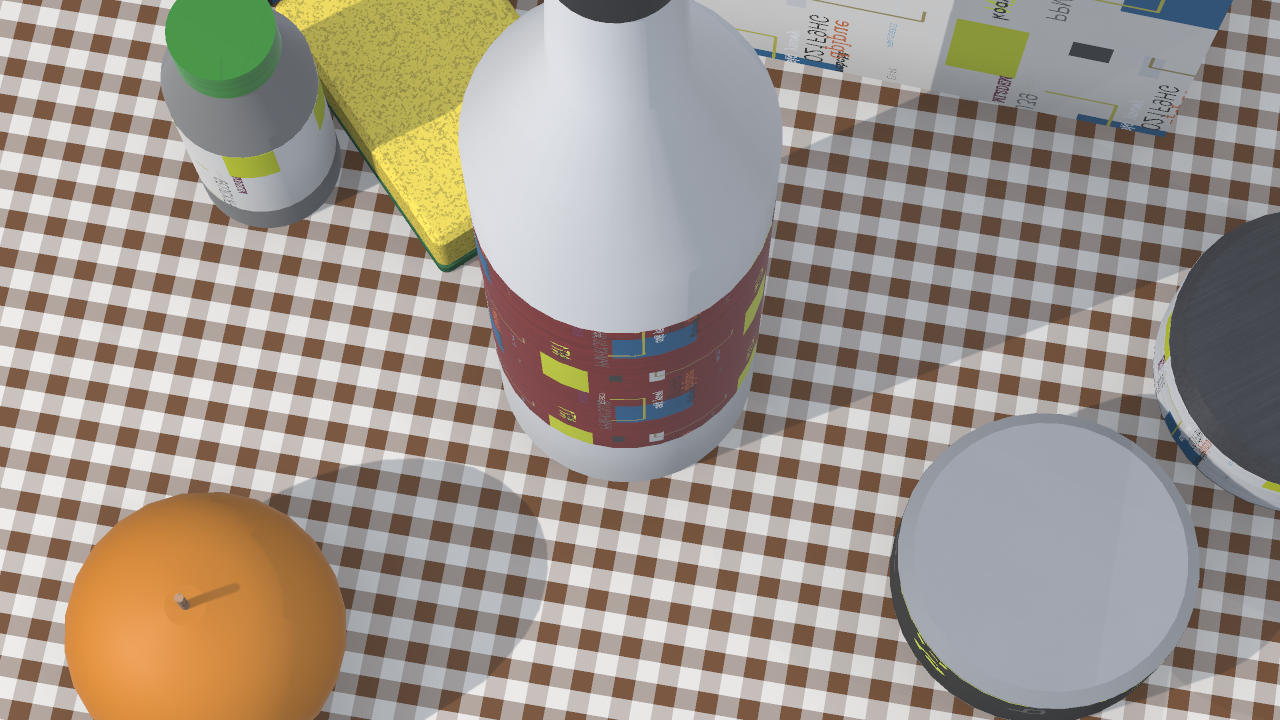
The z-distance from the camera to the spot at pixel [179, 699] is 71.7 centimetres.
The z-distance from the camera to the spot at pixel [465, 210] is 79.4 centimetres.
The z-distance from the camera to the spot at pixel [241, 36] is 73.1 centimetres.
The z-distance from the camera to the bottle at [250, 110] is 74.7 centimetres.
